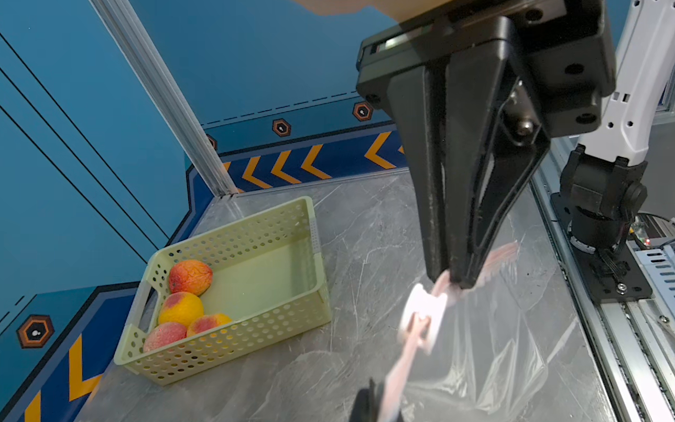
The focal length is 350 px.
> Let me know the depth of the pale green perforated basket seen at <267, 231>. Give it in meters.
About 0.666 m.
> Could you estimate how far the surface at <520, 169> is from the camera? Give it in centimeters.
About 15.1 cm.
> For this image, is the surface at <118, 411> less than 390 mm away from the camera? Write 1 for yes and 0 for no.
0
